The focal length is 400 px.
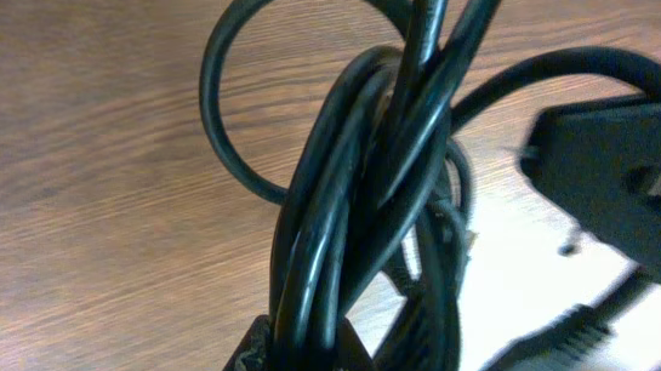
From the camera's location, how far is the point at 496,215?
1.000 feet

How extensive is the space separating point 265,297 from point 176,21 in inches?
6.69

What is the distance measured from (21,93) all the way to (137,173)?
2.69 inches

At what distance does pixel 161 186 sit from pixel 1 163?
7.7 cm

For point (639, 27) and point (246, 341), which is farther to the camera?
point (639, 27)

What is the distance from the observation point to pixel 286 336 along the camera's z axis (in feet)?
0.250

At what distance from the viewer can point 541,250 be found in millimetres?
322

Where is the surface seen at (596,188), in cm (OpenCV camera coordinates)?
(5.3, 0.1, 8.0)

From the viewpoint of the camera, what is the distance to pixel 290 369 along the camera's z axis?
7.6cm

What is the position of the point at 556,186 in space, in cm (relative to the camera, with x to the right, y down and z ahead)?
(4.6, 0.0, 8.2)

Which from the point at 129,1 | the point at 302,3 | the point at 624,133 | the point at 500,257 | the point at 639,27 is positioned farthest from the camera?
the point at 639,27

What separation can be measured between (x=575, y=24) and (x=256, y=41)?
0.884 ft

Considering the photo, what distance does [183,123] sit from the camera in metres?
0.222

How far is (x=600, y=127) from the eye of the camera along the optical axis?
7.7 cm

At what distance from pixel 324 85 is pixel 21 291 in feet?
0.672

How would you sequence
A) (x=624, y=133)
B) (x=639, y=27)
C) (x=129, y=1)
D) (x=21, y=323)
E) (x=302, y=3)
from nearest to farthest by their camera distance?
(x=624, y=133) → (x=21, y=323) → (x=129, y=1) → (x=302, y=3) → (x=639, y=27)

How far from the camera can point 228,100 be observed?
0.760 ft

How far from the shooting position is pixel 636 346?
365mm

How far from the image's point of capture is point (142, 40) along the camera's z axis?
0.704 ft

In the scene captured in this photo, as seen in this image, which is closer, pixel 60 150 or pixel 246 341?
pixel 246 341

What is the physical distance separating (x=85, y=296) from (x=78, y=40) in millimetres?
137

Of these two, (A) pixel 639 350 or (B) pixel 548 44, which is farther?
(A) pixel 639 350

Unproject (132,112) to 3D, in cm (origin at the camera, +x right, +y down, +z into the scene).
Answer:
(-10.9, -4.0, 21.2)
